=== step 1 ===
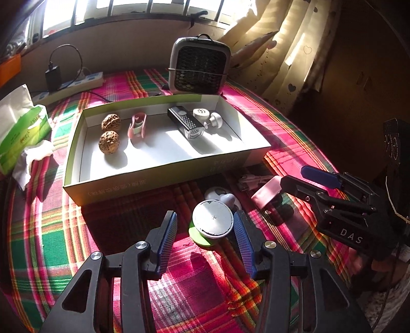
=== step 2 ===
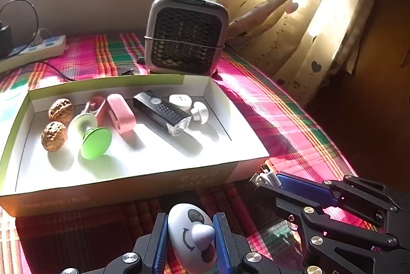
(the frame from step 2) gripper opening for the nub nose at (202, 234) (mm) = 13
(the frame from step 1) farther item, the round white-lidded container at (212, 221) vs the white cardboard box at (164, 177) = white cardboard box
